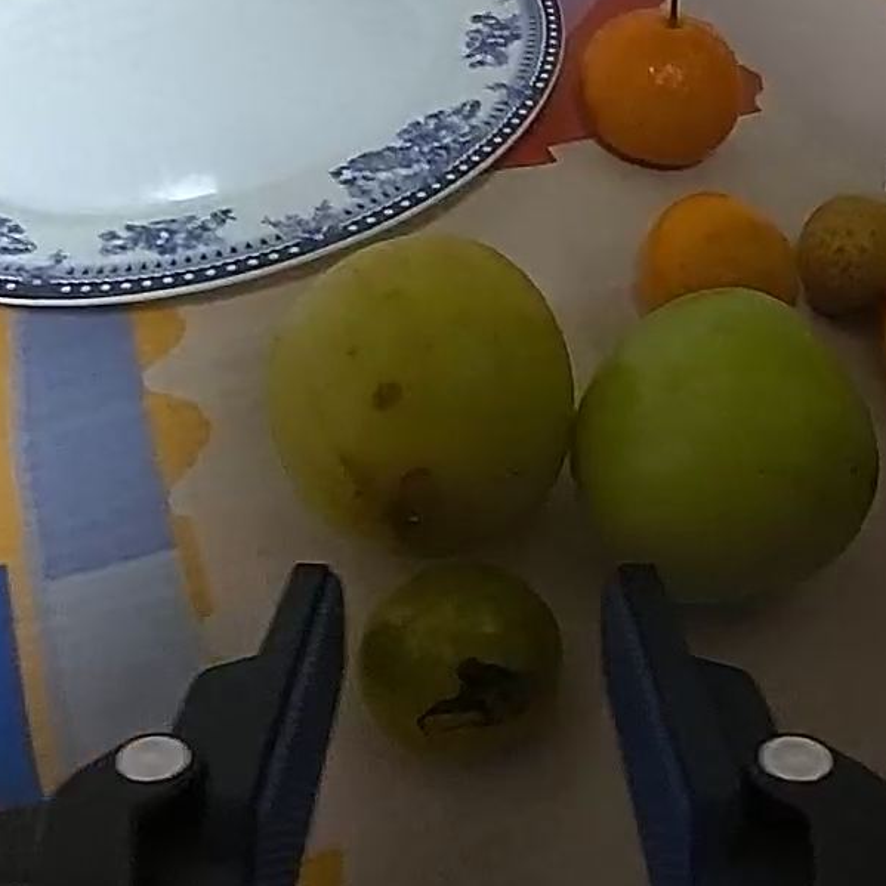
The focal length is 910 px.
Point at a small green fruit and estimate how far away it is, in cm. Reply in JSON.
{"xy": [462, 657], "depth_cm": 11.6}
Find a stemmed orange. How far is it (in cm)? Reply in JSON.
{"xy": [661, 88], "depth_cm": 20.3}
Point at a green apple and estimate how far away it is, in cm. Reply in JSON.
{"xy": [724, 445], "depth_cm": 12.0}
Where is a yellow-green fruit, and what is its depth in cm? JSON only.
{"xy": [420, 391], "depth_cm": 12.2}
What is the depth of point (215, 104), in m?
0.227
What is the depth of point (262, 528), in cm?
15.4
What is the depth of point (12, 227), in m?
0.187
